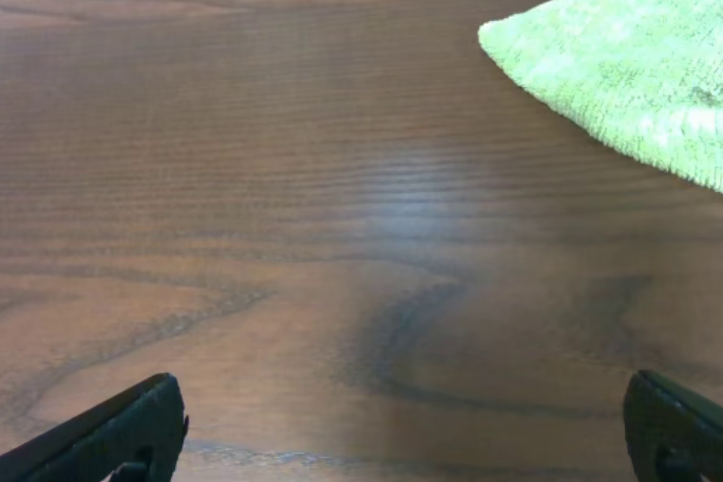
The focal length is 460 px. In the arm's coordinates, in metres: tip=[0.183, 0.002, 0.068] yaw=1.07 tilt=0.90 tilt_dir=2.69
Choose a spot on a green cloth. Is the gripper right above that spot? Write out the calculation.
Green cloth: at (698, 74)
Going straight down, the gripper lands at: (410, 435)
Gap right in the image ≈ 0.138 m
Gap up in the image ≈ 0.154 m
Image right, in the arm's axes = (cos(yaw), sin(yaw)) = (cos(1.07), sin(1.07)) = (0.480, 0.877)
Image up, in the arm's axes = (-sin(yaw), cos(yaw)) = (-0.877, 0.480)
Move = gap right * image right + gap up * image up = 0.138 * (0.480, 0.877) + 0.154 * (-0.877, 0.480) = (-0.069, 0.195) m
Target = tip + move = (0.183, 0.002) + (-0.069, 0.195) = (0.114, 0.197) m
Distance to move = sqrt((-0.069)^2 + 0.195^2) = 0.207 m
Lined up (within 0.02 m)? 0.207 >= 0.02, so no
